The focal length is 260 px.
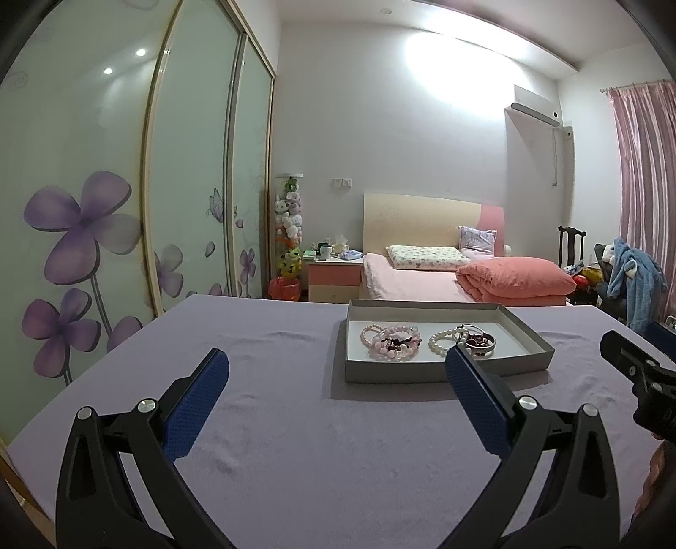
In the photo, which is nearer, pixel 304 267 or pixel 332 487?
pixel 332 487

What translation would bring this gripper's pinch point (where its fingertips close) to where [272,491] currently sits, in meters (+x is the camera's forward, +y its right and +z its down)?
(0.021, -0.053, 0.141)

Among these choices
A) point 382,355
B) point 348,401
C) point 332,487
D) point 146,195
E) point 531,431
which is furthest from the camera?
point 146,195

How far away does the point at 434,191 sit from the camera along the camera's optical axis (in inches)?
88.41

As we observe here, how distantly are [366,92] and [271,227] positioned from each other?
1593 millimetres

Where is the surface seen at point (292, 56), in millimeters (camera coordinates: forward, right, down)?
(1904, -454, -2190)

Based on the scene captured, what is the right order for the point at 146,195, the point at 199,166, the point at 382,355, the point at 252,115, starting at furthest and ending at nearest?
1. the point at 252,115
2. the point at 199,166
3. the point at 146,195
4. the point at 382,355

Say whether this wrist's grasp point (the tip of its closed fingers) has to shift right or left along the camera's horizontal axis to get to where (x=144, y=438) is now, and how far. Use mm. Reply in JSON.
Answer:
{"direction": "left", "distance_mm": 51}

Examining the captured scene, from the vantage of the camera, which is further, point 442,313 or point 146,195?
point 146,195

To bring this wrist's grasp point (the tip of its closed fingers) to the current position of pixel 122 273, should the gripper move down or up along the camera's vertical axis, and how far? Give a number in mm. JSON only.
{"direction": "up", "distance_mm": 38}

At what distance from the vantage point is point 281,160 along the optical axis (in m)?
2.203

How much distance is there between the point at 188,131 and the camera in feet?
3.038

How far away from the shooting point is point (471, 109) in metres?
2.005

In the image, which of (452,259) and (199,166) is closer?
(199,166)

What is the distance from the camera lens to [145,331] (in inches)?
14.78

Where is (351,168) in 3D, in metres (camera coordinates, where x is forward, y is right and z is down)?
(2.220, 0.126, -0.954)

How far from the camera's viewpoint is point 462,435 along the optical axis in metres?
0.208

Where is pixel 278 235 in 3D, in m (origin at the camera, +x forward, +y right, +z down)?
(2.201, -0.515, -0.333)

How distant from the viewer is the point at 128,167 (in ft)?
1.890

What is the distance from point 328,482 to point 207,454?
11.4 cm

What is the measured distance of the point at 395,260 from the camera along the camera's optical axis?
1964mm

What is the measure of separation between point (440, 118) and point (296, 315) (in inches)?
97.37

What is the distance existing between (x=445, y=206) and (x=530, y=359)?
2.195 metres

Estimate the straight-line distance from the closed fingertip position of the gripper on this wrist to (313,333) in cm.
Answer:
30.3

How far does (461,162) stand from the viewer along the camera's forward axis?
7.093 ft

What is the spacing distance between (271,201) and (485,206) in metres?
2.043

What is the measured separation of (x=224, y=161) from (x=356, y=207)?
1275 mm
